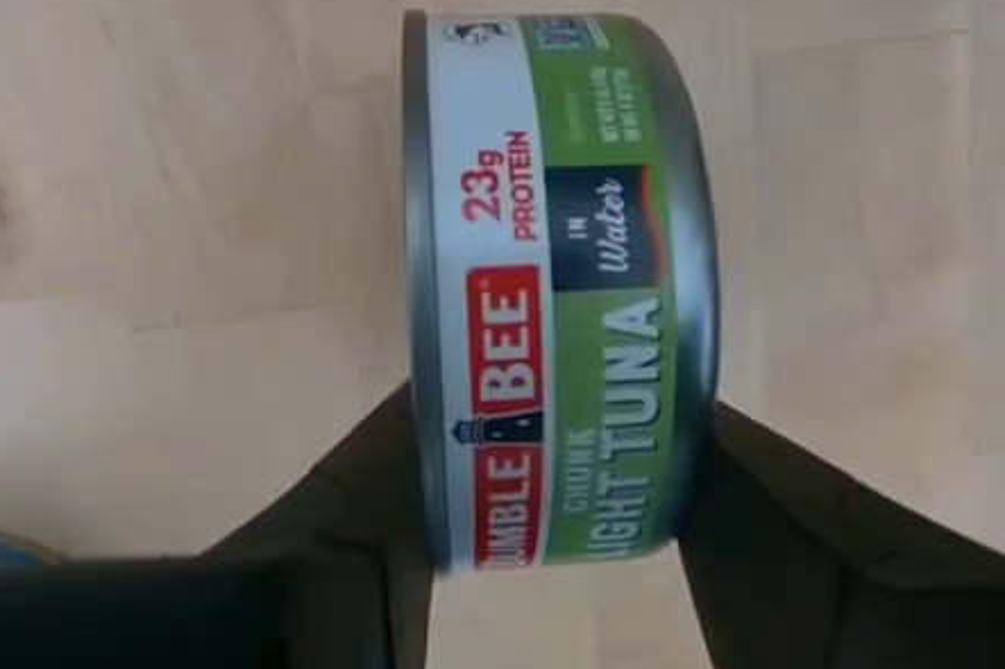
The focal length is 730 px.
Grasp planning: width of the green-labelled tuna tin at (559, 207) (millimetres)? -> 32 mm
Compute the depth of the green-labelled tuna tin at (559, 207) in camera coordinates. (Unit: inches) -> 2.9 in
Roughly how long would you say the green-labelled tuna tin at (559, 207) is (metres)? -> 0.065 m
